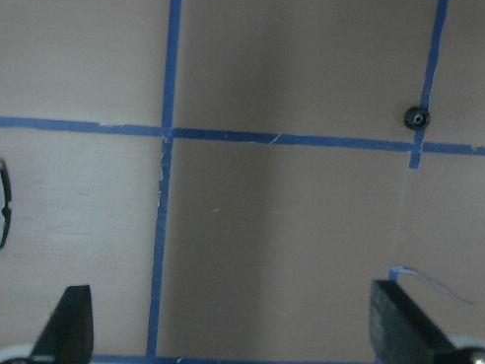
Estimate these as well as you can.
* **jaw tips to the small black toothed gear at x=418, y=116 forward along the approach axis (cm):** 24.8
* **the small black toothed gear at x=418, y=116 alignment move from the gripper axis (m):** right 0.188, then up 0.042
